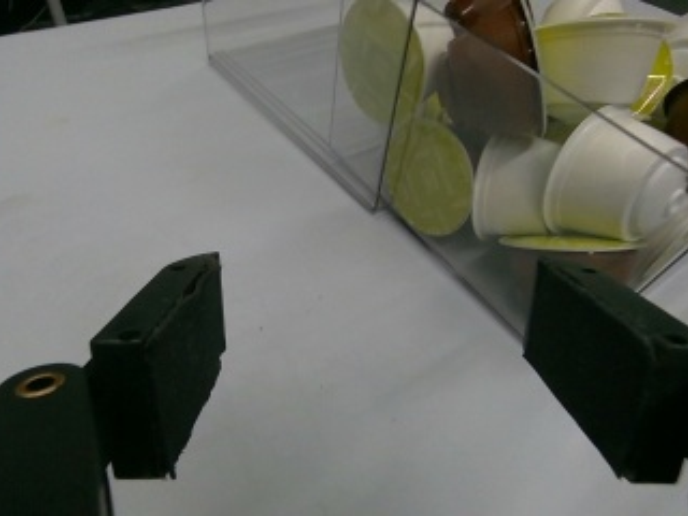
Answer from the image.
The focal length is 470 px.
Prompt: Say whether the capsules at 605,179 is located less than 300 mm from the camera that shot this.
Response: yes

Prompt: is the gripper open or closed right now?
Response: the gripper is open, with a wide gap between its two fingers.

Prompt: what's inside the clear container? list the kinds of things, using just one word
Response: pods

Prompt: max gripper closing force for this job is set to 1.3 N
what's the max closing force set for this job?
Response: the max closing force is set to 1.3 N.

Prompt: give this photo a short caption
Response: robot gripper near a clear bin of pods

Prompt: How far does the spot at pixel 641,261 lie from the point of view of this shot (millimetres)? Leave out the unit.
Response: 221

